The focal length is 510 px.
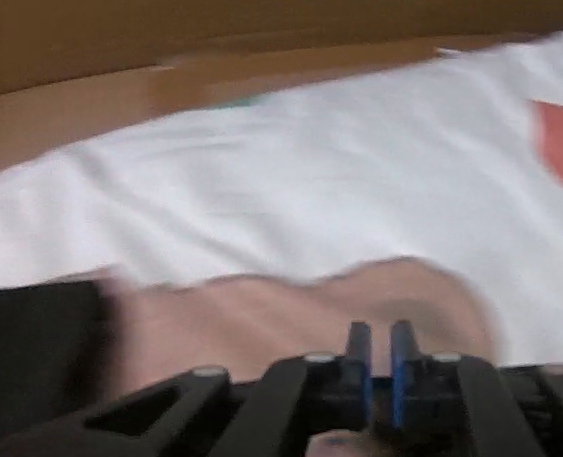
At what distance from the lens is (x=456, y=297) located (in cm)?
20.1

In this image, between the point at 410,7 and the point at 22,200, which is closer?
the point at 22,200

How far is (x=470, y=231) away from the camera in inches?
8.73

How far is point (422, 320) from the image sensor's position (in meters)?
0.195

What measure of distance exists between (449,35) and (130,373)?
12.94 inches

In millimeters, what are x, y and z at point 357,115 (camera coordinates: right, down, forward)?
(42, -63, 276)

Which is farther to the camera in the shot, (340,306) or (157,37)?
(157,37)

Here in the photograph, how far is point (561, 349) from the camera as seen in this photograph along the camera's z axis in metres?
0.182

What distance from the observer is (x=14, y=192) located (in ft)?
0.779

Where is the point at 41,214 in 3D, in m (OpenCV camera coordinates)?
(-0.118, -0.006, 0.227)

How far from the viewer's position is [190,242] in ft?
0.715

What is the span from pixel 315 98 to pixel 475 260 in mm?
136

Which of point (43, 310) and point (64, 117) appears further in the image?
point (64, 117)

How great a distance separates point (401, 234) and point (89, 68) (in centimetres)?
26.7

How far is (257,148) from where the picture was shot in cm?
26.0

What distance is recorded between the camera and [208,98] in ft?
1.049

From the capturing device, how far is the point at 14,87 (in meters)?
0.351

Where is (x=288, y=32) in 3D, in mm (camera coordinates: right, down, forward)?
(2, -140, 346)

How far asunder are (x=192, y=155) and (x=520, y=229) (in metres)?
0.167

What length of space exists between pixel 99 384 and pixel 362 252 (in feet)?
0.401

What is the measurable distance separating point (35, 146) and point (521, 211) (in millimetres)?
301
